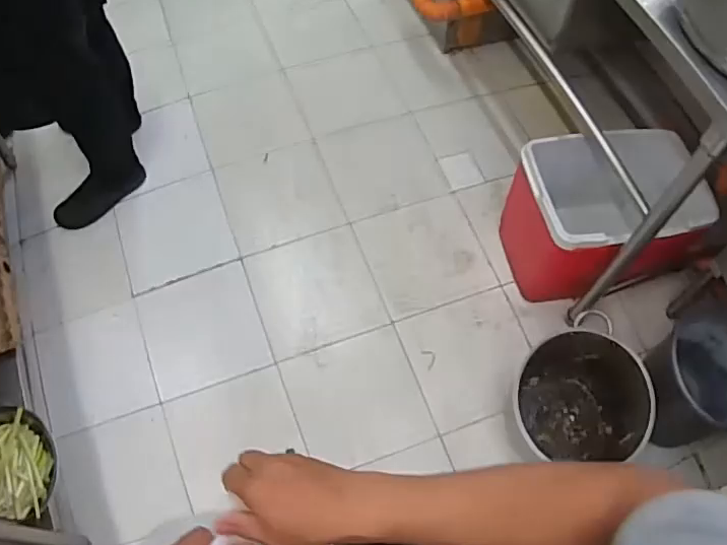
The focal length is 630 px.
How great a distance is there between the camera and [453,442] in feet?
4.61

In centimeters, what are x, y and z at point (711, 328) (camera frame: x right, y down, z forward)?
(82.7, 11.6, 132.9)

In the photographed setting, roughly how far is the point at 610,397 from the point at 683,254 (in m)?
0.44

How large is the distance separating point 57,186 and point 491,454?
139.9cm

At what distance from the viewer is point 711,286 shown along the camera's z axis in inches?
51.85

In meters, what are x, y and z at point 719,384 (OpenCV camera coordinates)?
(0.873, 0.255, 1.344)

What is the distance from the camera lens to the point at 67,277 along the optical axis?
5.138 ft

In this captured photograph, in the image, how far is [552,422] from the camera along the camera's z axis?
1.42 meters

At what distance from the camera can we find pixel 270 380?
1458mm

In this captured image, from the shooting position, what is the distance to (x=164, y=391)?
1.44 m

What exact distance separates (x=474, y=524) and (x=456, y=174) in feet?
4.47

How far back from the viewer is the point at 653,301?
5.059 feet

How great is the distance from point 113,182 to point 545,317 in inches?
46.67

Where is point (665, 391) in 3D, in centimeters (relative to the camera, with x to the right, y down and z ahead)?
(67.5, 25.2, 126.9)

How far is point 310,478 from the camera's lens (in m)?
0.46

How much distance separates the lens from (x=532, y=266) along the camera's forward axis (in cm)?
140.3

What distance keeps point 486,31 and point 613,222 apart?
29.59 inches
